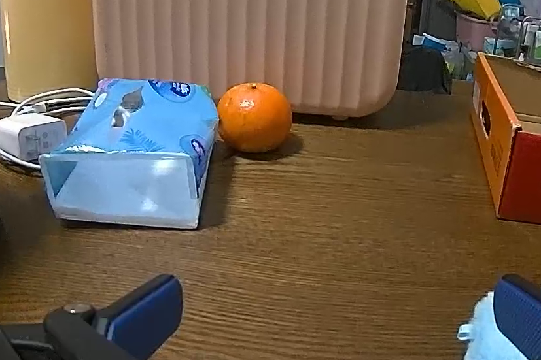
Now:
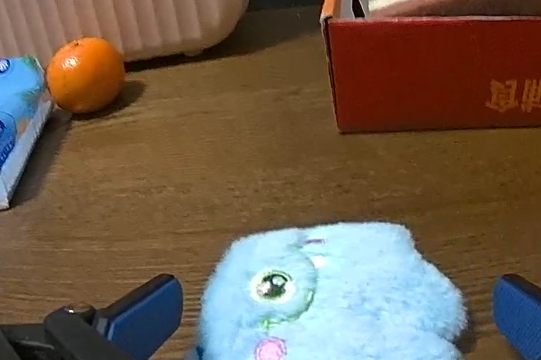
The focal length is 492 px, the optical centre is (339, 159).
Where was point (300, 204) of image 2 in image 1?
[483, 271]
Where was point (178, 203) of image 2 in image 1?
[381, 255]
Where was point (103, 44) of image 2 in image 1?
[279, 94]
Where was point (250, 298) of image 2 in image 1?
hidden
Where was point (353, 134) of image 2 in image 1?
[508, 221]
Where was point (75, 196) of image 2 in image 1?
[270, 232]
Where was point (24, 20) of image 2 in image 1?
[188, 47]
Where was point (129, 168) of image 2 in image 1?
[319, 216]
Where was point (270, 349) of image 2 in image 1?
out of view
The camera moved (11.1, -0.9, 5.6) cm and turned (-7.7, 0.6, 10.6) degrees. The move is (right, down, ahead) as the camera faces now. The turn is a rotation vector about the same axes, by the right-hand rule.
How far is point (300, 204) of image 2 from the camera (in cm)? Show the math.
Match in image 1: (483, 271)
Lens distortion: too large to triangulate
Depth by eye ≈ 23.3 cm
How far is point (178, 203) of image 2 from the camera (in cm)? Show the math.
Match in image 1: (381, 255)
Lens distortion: too large to triangulate
Depth by eye ≈ 24.0 cm
